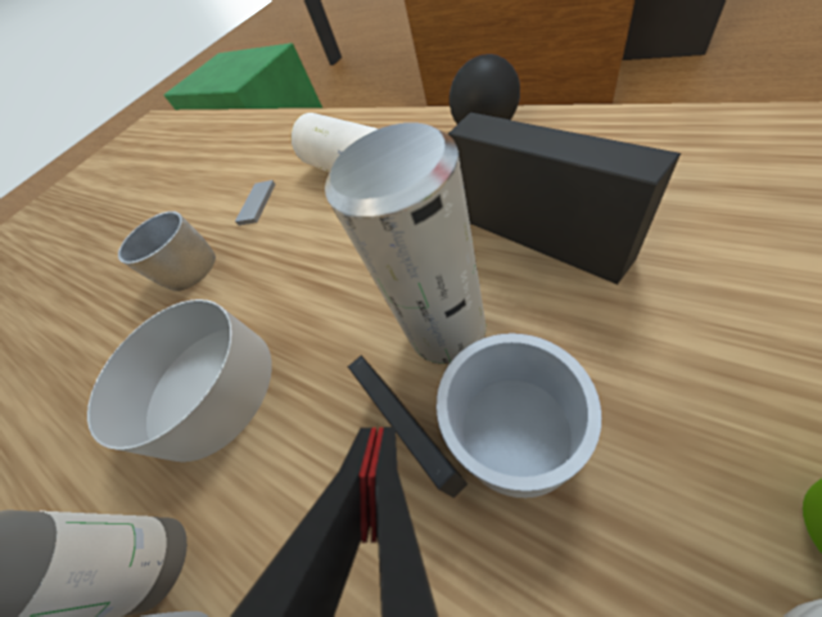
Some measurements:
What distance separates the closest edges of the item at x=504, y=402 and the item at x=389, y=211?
1.6 cm

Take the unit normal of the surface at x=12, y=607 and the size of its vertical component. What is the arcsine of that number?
0 degrees

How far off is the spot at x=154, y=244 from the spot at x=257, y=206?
10.8 cm

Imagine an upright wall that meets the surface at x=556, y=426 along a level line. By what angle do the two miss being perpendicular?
0 degrees

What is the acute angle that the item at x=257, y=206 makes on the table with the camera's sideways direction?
84 degrees

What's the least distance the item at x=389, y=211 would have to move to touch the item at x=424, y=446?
2.8 cm

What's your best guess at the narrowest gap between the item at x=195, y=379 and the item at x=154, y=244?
7.4 cm

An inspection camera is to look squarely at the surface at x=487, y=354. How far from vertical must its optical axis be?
88 degrees

